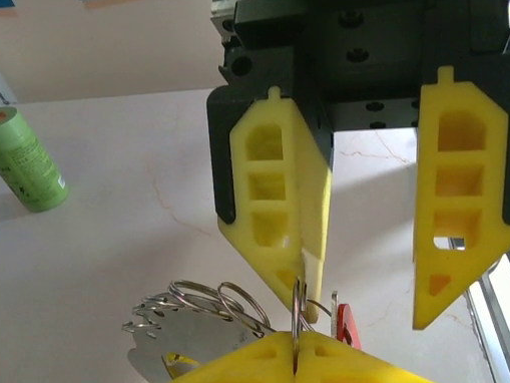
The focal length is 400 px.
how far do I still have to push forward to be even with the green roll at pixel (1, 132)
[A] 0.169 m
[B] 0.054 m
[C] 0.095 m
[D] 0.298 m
D
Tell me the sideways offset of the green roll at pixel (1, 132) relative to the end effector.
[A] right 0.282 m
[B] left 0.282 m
B
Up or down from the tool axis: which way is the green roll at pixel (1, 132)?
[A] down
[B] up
A
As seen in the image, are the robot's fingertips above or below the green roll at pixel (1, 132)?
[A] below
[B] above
A
